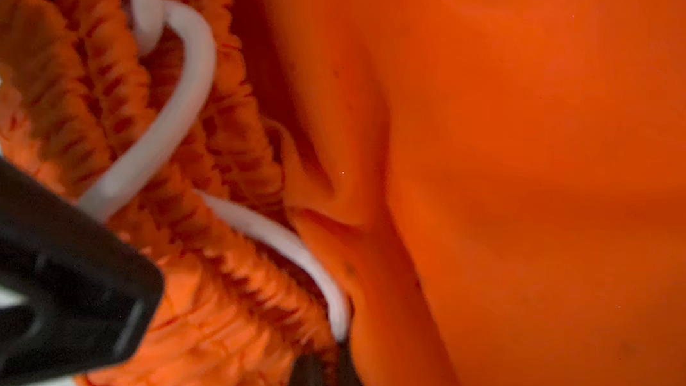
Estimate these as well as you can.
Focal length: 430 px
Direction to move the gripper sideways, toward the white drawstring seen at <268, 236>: left.
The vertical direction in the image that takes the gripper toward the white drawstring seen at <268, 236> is up.
